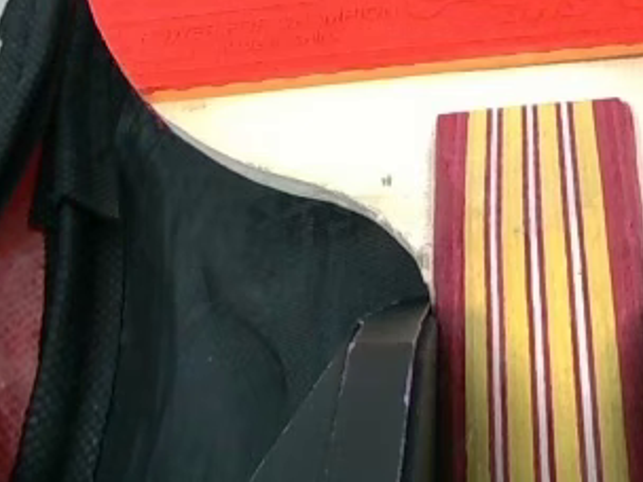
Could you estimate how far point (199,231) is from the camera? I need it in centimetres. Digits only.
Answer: 13.3
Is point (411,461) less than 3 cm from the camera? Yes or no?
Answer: no
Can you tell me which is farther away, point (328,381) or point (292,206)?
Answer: point (292,206)
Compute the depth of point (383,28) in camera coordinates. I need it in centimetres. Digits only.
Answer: 11.4
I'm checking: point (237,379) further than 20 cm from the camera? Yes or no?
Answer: no
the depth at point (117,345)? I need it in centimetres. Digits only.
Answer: 12.9
